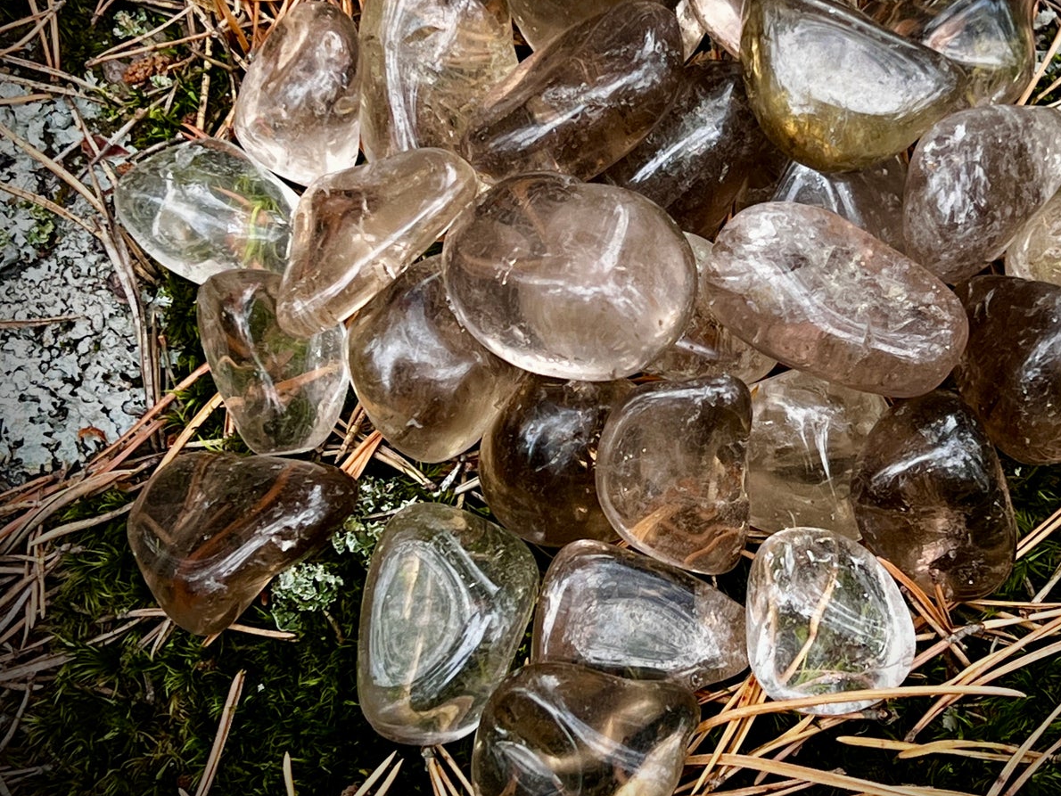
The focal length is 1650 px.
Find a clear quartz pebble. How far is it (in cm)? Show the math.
Location: (440, 622)
Edges: (407, 741), (469, 512)
Span in pixels = sqrt((469 - 407)^2 + (741 - 512)^2) = 237 px
Physical span: about 2.7 cm
Distance from the camera = focal length * physical span / span in pixels = 1650 * 2.7 / 237 = 18.8 cm
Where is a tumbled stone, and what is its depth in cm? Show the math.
Location: (834, 299)
Edges: (715, 245), (958, 356)
Span in pixels = sqrt((958 - 715)^2 + (356 - 245)^2) = 267 px
Physical span: about 3.0 cm
Distance from the camera = focal length * physical span / span in pixels = 1650 * 3.0 / 267 = 18.5 cm
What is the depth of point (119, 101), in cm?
20.4
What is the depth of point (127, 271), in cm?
20.2
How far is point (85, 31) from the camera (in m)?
0.204
